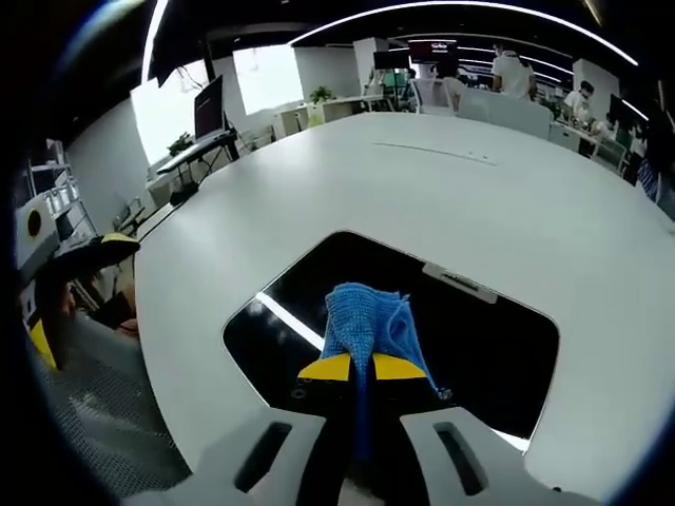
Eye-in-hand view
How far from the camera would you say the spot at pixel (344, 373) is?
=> The spot at pixel (344, 373) sits about 82 millimetres away.
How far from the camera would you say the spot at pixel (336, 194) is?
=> The spot at pixel (336, 194) sits about 304 millimetres away.
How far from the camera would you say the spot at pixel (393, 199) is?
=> The spot at pixel (393, 199) sits about 271 millimetres away.
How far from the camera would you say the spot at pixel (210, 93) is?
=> The spot at pixel (210, 93) sits about 567 millimetres away.
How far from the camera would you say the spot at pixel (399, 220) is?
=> The spot at pixel (399, 220) sits about 235 millimetres away.
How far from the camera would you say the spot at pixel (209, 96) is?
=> The spot at pixel (209, 96) sits about 578 millimetres away.
